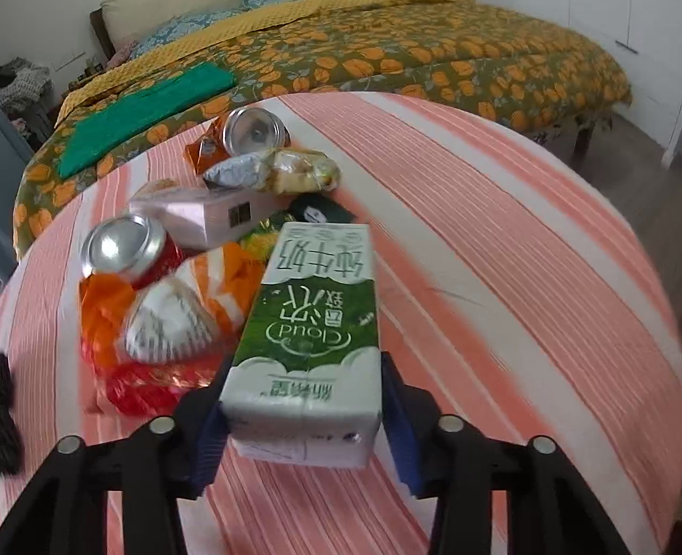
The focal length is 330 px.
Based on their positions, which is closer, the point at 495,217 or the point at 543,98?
the point at 495,217

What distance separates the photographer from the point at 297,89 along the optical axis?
44.3cm

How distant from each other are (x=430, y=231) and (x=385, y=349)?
94 mm

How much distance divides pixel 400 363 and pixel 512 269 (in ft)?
0.33

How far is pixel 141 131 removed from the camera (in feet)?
1.36

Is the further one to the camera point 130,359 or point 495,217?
point 495,217

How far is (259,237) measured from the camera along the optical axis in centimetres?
21.1

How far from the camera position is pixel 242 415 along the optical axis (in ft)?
0.29

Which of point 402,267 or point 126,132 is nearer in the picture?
point 402,267

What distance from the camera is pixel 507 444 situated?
74mm

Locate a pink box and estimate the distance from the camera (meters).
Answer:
[201, 212], 0.199 meters

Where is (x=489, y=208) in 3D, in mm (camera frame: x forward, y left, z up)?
(231, -115, 53)

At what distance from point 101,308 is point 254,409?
0.12 metres

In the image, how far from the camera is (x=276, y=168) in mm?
214

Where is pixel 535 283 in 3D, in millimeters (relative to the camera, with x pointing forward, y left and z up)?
(186, -126, -3)

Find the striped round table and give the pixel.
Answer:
[496,268]

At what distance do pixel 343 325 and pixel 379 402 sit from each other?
0.03 meters

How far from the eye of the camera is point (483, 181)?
25.1cm

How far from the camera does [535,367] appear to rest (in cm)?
15.3
